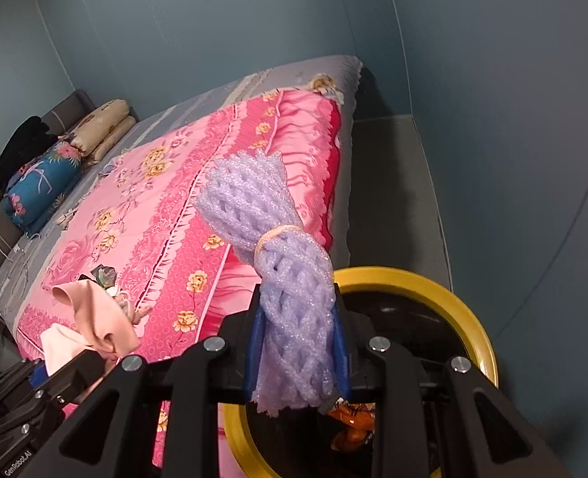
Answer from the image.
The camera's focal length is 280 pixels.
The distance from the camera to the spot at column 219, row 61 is 57.9 in.
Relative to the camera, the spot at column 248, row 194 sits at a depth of 4.8 in.
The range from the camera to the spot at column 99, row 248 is 27.8 in.
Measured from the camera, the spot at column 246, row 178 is 4.9 in away.
